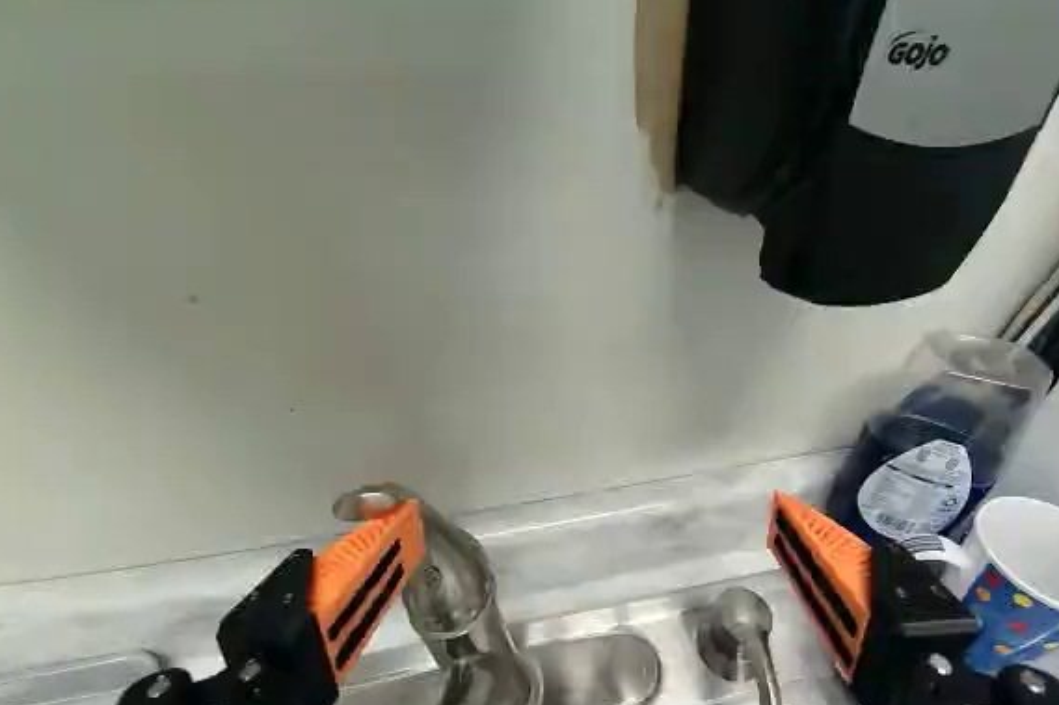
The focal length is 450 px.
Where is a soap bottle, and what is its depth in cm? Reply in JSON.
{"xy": [912, 465], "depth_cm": 31.7}
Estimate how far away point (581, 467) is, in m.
0.358
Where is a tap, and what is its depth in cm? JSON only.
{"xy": [466, 592], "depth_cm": 23.2}
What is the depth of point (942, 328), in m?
0.332
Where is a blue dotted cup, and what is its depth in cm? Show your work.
Location: (1020, 631)
Endpoints: (1046, 503), (1054, 650)
Size in the image = √((1054 - 1046)² + (650 - 503)²) = 147 px
True size ≈ 9.4 cm
Depth = focal length × true size / size in the image = 450 × 9.4 / 147 = 28.8 cm
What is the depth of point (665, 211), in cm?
23.8
